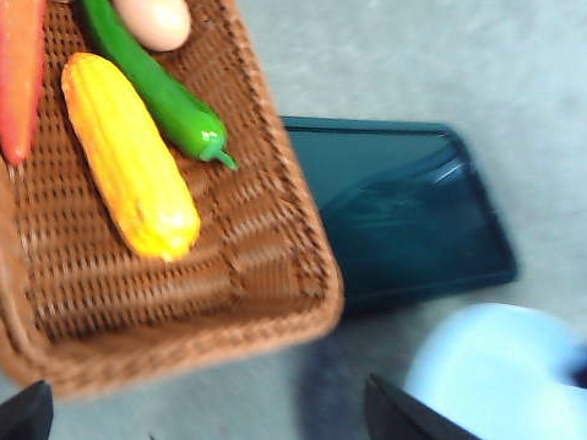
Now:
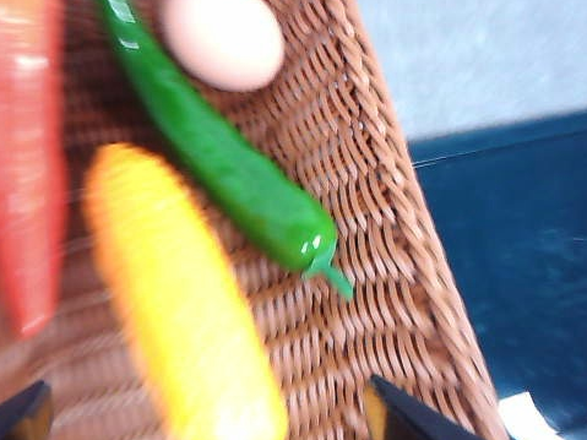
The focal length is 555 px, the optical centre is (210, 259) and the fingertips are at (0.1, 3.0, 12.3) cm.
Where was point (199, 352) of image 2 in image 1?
[146, 164]
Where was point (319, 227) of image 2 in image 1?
[215, 125]
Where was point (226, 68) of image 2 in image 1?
[155, 30]
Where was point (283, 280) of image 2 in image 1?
[188, 175]
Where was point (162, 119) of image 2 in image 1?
[114, 52]
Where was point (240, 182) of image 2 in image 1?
[164, 95]
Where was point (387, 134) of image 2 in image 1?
[255, 74]
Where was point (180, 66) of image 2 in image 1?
[126, 28]
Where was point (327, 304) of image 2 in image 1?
[217, 190]
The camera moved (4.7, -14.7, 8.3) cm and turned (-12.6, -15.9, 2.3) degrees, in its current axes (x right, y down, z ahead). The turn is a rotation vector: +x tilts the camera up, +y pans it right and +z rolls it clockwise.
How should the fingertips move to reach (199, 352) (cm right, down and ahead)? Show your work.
Same point in image 1: (146, 164)
Lens distortion: small
Without the rotation = (146, 164) rotated by (12.6, 15.9, -2.3) degrees = (296, 29)
Shift in y = 29 - 352 = -323 px
Pixels from centre = 29 - 259 = -230 px
Depth = (focal length * move down - pixels from centre * move ahead) / shift = (555 * (-14.7) - (-230) * 8.3) / (-323) = (-8158.5 - (-1909)) / (-323) = -6249.5 / (-323) = 19.3 cm
Right of the camera = (x - centre x) * depth / focal length = (199 - 210) * 19.3 / 555 = -0.4 cm
Down from the camera = (y - centre y) * depth / focal length = (352 - 259) * 19.3 / 555 = 3.2 cm
From the fingertips = (right, down, depth) - fingertips = (-0.4, 3.2, 19.3) - (0.1, 3.0, 12.3) = (-0.5, 0.2, 7.0) cm
Would closing now pinch that exact spot? no
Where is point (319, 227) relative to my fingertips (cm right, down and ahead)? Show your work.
Same point in image 1: (215, 125)
Lens distortion: small
Without the rotation = (215, 125) rotated by (12.6, 15.9, -2.3) degrees = (373, -27)
Shift in y = -27 - 227 = -254 px
Pixels from centre = -27 - 259 = -286 px
Depth = (focal length * move down - pixels from centre * move ahead) / shift = (555 * (-14.7) - (-286) * 8.3) / (-254) = (-8158.5 - (-2373.8)) / (-254) = -5784.7 / (-254) = 22.8 cm
Right of the camera = (x - centre x) * depth / focal length = (319 - 210) * 22.8 / 555 = 4.5 cm
Down from the camera = (y - centre y) * depth / focal length = (227 - 259) * 22.8 / 555 = -1.3 cm
From the fingertips = (right, down, depth) - fingertips = (4.5, -1.3, 22.8) - (0.1, 3.0, 12.3) = (4.4, -4.3, 10.5) cm
Would closing now pinch that exact spot? no
